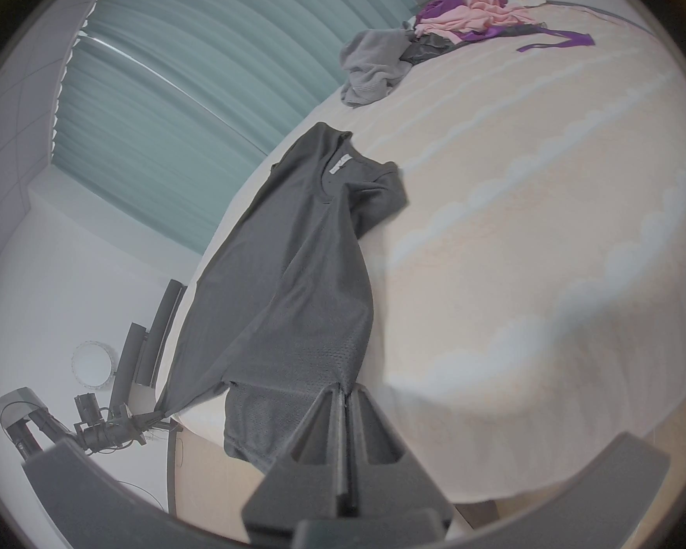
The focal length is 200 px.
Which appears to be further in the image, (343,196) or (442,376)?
(343,196)

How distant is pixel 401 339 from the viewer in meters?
0.096

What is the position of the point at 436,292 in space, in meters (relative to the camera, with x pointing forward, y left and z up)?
(0.095, -0.047, -0.008)

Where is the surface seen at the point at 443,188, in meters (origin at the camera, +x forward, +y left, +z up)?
(0.120, -0.067, 0.058)

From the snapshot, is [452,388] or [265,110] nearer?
[452,388]

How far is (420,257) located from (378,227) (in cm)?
4.5

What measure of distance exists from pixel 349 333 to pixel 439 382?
0.169ft

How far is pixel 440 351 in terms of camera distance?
81 millimetres

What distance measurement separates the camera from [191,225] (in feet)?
6.629

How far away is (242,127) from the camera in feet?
4.203

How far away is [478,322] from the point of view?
7.6 cm

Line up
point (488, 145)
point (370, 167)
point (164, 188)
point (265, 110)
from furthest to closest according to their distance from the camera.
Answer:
point (164, 188) > point (265, 110) > point (370, 167) > point (488, 145)

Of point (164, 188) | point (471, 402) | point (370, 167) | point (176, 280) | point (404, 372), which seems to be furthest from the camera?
point (176, 280)

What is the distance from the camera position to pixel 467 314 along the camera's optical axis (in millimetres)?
80

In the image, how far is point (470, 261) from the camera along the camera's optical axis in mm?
89

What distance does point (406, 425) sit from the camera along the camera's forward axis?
0.074 meters

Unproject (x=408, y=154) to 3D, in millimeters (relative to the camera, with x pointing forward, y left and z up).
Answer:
(164, -59, 109)

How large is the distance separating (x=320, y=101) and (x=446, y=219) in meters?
1.655

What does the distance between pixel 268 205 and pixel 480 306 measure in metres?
0.379

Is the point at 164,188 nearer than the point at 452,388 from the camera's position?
No

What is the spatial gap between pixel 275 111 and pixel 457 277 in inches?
68.89

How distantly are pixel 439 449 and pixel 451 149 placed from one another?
0.186 metres

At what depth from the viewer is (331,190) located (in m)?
0.214
